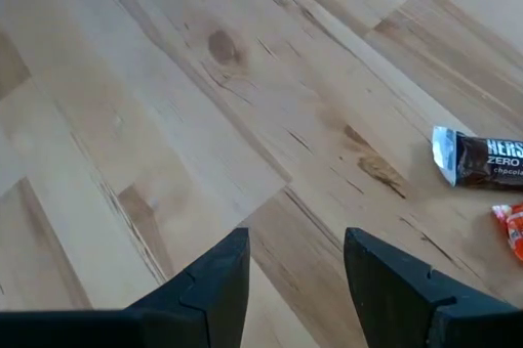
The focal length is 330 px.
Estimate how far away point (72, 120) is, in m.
0.23
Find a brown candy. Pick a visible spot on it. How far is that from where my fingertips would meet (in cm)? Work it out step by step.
Where the fingertips would meet: pixel (303, 240), depth ≈ 10.9 cm
Brown candy: pixel (506, 163), depth ≈ 15.6 cm
Ahead = object depth - fingertip depth = 15.6 - 10.9 = 4.7 cm
Right of the fingertips ≈ 10.0 cm
Down from the fingertips ≈ -2.8 cm
Distance = √(ahead² + right² + down²) = √(4.7² + 10.0² + (-2.8)²) = 11.4 cm
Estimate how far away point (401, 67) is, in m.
0.19
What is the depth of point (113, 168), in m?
0.21
